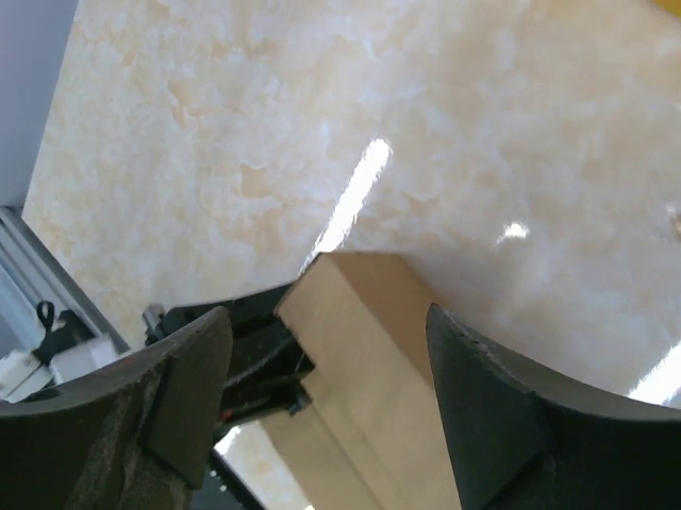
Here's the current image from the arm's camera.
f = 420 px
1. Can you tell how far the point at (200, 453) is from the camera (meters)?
Around 0.112 meters
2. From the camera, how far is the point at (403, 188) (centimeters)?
Around 29.3 centimeters
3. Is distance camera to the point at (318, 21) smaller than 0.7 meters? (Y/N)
Y
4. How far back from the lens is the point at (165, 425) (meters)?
Around 0.088 meters
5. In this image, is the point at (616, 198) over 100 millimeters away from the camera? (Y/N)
Y
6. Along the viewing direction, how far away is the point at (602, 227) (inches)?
Around 9.3 inches
